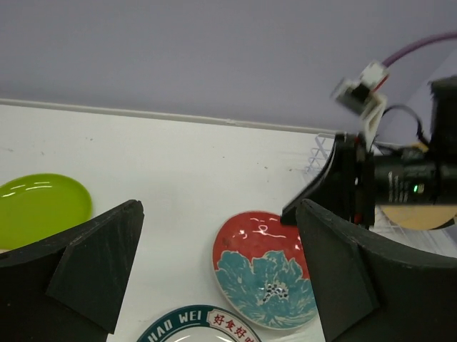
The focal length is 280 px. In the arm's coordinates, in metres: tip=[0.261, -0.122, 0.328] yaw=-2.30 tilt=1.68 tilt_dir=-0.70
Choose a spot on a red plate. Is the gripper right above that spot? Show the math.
Red plate: at (264, 274)
Where the gripper would land: below the image
Gap right in the image: about 0.154 m
Gap up in the image: about 0.126 m
Image right, in the arm's axes = (cos(yaw), sin(yaw)) = (cos(-2.30), sin(-2.30)) = (-0.666, -0.746)
Image up, in the arm's axes = (-sin(yaw), cos(yaw)) = (0.746, -0.666)
Move = gap right * image right + gap up * image up = 0.154 * (-0.666, -0.746) + 0.126 * (0.746, -0.666) = (-0.009, -0.199) m
Goal = tip + move = (0.261, -0.122) + (-0.009, -0.199) = (0.252, -0.321) m
Length of the move = sqrt((-0.009)^2 + (-0.199)^2) = 0.199 m
Lined up (within 0.02 m)? 0.199 >= 0.02, so no
